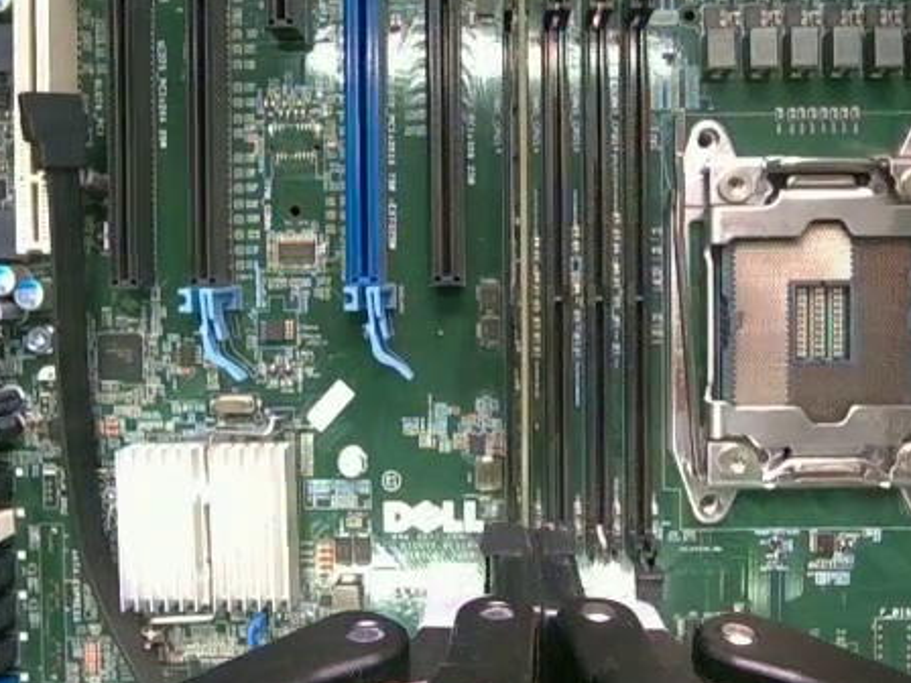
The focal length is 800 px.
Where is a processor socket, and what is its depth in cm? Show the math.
Pixel: (816, 281)
Endpoints: (821, 159), (821, 486)
Size in the image = 486 − 159 = 327 px
Actual size ≈ 8.2 cm
Distance from the camera = focal length × actual size ÷ size in the image = 800 × 8.2 ÷ 327 = 20.1 cm
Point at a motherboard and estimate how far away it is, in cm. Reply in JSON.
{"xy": [731, 275], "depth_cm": 20.3}
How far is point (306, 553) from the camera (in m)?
0.21
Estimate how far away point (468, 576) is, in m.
0.21
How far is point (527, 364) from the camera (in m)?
0.19
